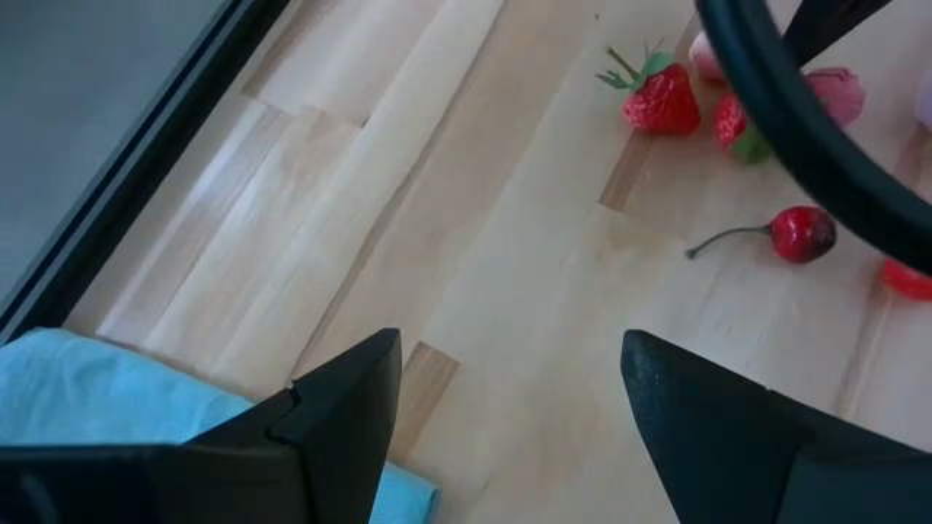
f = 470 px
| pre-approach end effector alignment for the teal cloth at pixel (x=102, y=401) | left: 19.3 cm; down: 8.7 cm |
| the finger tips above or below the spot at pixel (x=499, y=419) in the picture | above |
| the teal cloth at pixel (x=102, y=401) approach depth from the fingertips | 9.7 cm |
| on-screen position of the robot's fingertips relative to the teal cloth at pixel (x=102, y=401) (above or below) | above |
